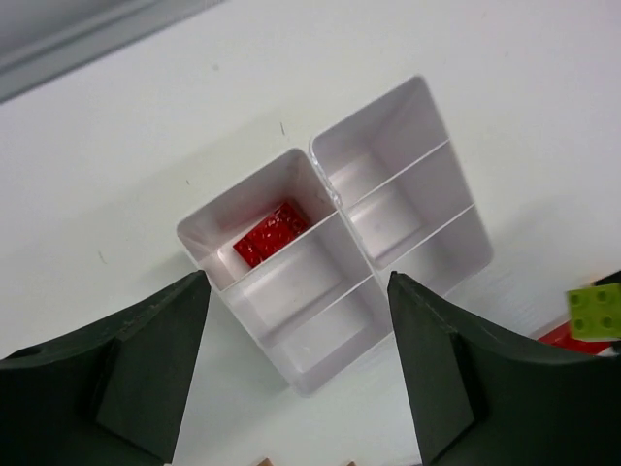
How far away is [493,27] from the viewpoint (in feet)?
1.38

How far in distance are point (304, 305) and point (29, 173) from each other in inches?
11.11

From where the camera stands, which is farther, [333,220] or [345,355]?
[345,355]

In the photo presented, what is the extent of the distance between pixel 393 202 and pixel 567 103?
232 millimetres

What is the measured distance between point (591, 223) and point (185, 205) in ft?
1.36

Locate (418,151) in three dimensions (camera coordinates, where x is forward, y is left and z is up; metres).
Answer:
(0.312, -0.086, 0.067)

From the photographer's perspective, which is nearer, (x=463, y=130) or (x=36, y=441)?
(x=36, y=441)

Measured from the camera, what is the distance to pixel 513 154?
39.8 centimetres

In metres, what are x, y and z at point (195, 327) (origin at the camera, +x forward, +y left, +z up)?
(0.134, 0.042, -0.033)

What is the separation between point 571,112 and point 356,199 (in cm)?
26.3

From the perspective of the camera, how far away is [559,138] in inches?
16.00

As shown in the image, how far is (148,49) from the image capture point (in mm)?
377

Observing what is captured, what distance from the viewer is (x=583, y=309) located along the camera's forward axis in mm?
244

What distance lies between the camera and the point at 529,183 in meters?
0.40

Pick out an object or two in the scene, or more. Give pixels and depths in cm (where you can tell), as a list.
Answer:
- containers [321,160]
- red lego [273,233]: 34.1 cm

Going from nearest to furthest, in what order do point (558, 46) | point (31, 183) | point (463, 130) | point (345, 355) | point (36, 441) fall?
point (36, 441) < point (345, 355) < point (31, 183) < point (463, 130) < point (558, 46)

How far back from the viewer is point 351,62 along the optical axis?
1.301 feet

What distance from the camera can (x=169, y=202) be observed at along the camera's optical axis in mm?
357
